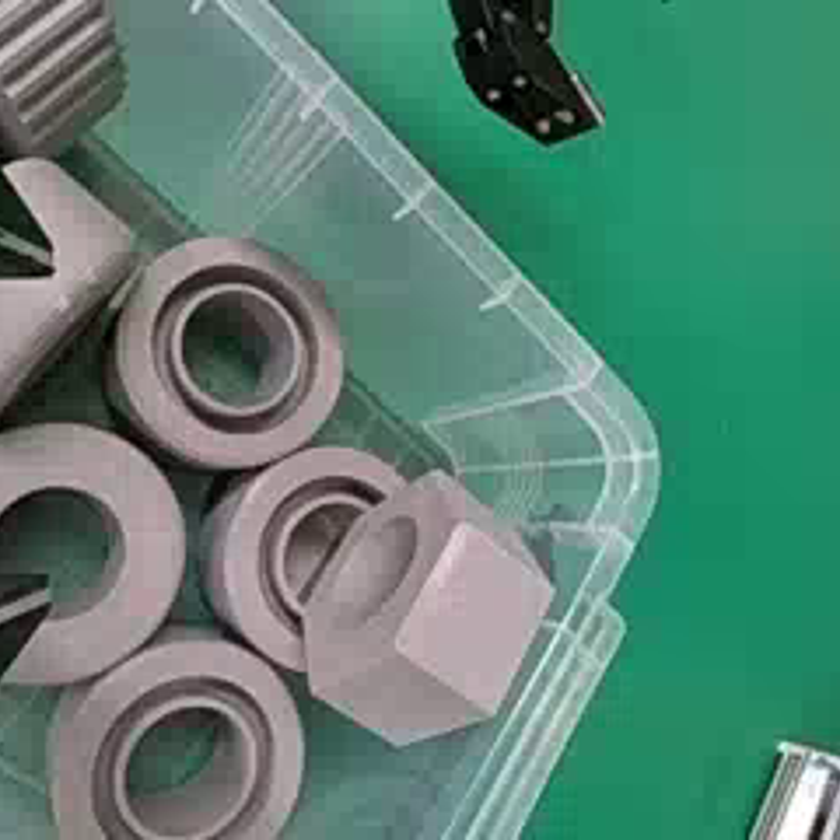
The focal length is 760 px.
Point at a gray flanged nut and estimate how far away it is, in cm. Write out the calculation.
Position in the image: (222, 288)
Opposite edges: (165, 451), (289, 264)
Apparent size = √((289 - 165)² + (451 - 264)²) = 224 px
Actual size ≈ 9.8 cm
Distance = focal length × actual size / apparent size = 760 × 9.8 / 224 = 33.3 cm
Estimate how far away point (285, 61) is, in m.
0.252
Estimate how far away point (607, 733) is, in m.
0.458
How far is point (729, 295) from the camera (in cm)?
54.0
